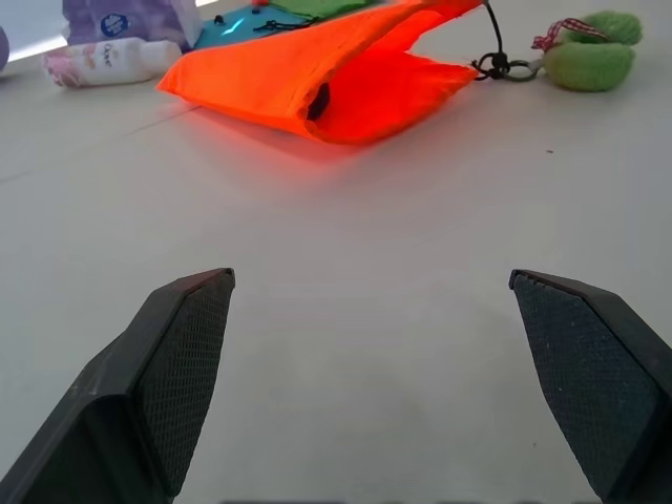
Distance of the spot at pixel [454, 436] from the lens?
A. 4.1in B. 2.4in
A.
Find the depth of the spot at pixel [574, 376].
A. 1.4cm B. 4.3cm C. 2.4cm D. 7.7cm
D.
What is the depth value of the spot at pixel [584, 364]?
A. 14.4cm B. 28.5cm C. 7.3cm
C.
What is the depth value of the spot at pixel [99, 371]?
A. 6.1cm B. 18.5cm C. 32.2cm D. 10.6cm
A.
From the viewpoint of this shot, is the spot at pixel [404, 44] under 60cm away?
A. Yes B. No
A.
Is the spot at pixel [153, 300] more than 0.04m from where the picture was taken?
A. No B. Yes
B.
